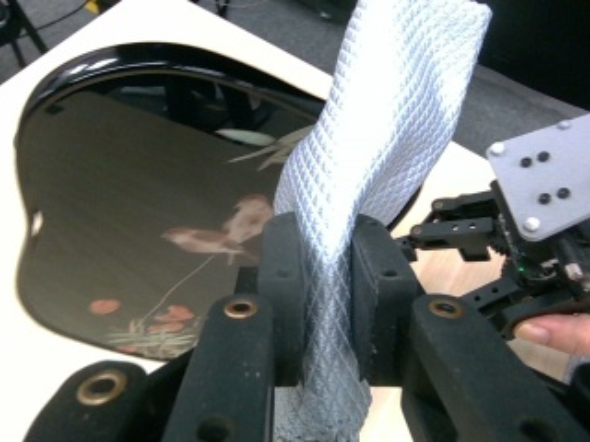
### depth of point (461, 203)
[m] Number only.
0.257

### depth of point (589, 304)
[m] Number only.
0.204

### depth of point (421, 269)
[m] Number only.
0.369

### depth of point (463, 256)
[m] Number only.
0.273

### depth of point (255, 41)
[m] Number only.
0.473

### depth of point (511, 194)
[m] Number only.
0.194

